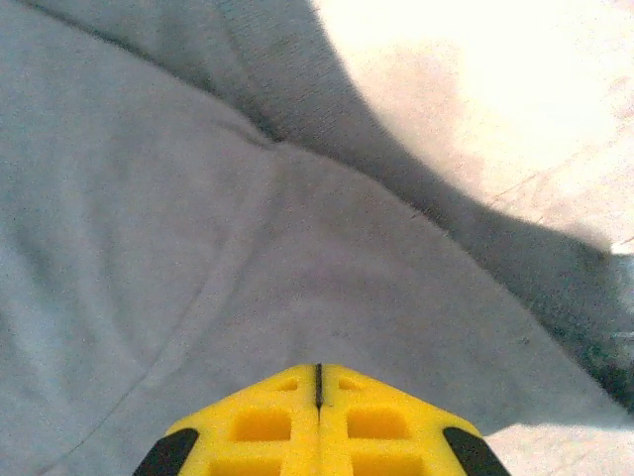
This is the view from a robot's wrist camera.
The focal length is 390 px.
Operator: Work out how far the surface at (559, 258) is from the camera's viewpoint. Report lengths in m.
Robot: 0.119 metres.
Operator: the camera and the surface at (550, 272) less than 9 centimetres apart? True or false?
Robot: False.
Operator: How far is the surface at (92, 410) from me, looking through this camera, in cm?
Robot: 18.7 centimetres.
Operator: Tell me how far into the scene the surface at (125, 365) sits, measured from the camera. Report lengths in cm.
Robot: 17.2 centimetres.
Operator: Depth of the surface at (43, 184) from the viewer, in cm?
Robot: 15.0 centimetres.
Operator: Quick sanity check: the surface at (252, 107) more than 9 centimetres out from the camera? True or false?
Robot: True.
